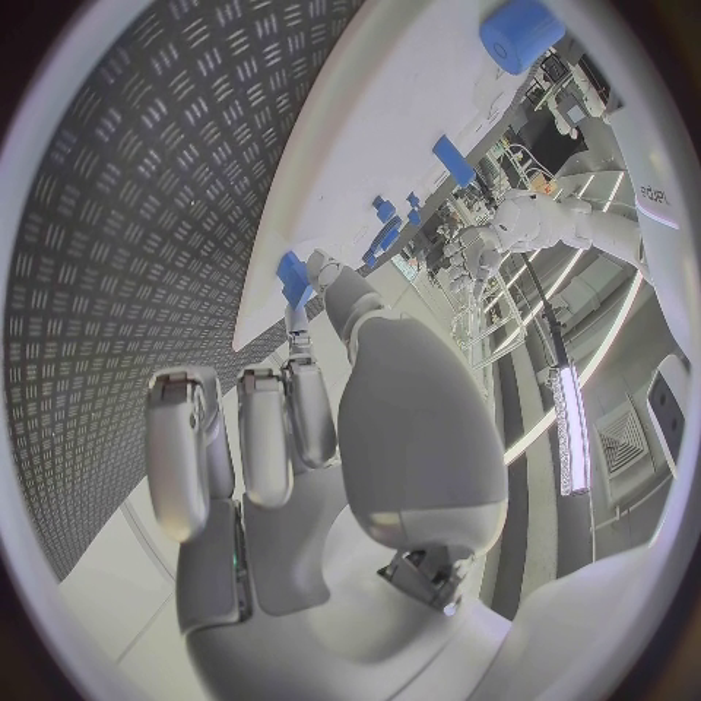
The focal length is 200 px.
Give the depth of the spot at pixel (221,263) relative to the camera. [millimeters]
About 85 millimeters.
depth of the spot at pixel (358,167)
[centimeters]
About 7.9 centimeters.
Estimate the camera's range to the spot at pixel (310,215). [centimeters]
About 8.4 centimeters.
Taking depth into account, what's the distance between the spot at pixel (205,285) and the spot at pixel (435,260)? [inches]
About 87.5 inches.
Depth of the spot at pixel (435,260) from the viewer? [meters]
About 1.896 meters.
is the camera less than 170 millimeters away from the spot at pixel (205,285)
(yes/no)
Yes.
